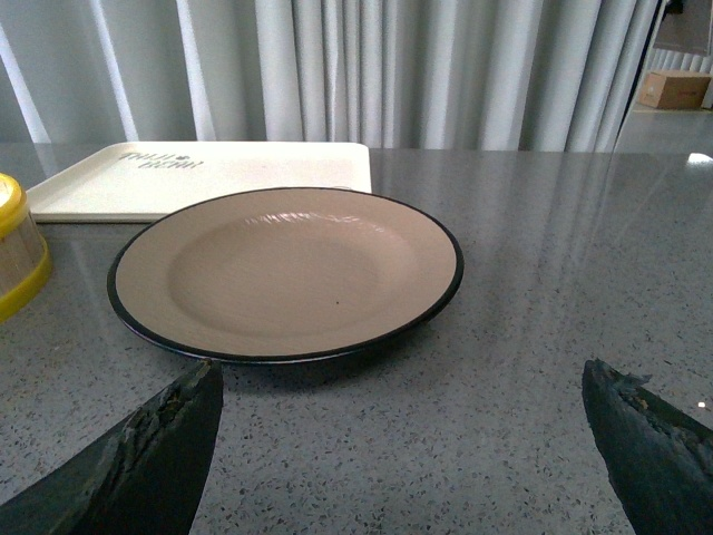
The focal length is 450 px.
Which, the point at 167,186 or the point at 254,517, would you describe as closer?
the point at 254,517

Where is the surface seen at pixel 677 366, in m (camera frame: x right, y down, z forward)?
(0.200, 0.058, 0.273)

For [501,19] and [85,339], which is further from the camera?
[501,19]

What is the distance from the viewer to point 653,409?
0.08m

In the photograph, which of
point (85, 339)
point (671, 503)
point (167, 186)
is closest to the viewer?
point (671, 503)

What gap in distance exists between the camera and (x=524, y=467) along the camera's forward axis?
0.693 feet

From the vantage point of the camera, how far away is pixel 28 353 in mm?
284

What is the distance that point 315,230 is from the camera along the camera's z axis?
375 mm

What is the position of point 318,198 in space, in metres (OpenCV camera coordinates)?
(-0.034, -0.064, 0.387)

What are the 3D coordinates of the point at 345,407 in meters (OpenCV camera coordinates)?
(-0.006, 0.074, 0.244)

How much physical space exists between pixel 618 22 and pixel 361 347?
0.65 meters

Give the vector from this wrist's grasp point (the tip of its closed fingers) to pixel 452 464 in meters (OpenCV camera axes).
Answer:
(0.038, 0.070, 0.113)

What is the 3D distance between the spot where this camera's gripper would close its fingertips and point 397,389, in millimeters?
162

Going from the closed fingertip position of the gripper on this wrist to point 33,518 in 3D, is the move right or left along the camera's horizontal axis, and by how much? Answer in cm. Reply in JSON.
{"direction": "left", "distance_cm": 5.0}

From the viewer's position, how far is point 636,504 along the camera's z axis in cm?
8.3

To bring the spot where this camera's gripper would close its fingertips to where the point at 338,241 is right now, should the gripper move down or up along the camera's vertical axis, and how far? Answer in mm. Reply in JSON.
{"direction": "up", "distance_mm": 48}

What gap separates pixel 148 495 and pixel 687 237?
51.4 centimetres

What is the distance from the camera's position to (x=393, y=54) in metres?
0.63

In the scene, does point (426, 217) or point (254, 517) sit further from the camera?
point (426, 217)

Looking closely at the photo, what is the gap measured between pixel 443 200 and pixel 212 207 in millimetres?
274

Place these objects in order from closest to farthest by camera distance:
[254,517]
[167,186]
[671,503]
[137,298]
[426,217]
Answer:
1. [671,503]
2. [254,517]
3. [137,298]
4. [426,217]
5. [167,186]

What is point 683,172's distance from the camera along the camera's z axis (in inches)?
23.84

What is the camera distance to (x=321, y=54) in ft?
2.15

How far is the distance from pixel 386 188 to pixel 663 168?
40.0 centimetres

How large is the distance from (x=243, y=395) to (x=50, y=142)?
716 mm

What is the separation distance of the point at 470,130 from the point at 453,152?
0.197 feet

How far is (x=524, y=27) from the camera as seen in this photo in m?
0.62
